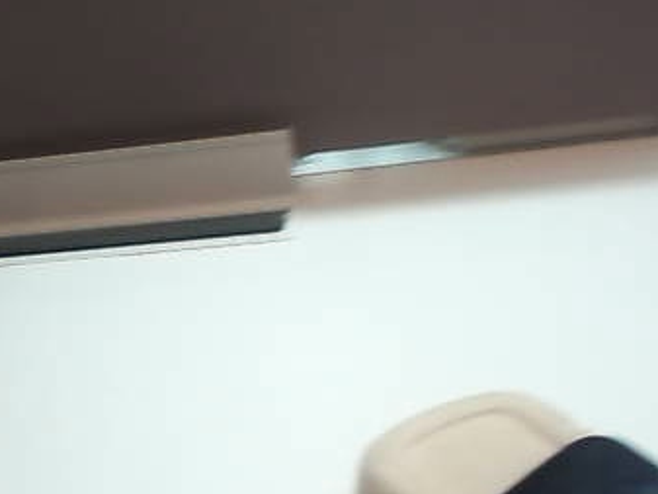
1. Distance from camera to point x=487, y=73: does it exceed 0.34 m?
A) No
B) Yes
B
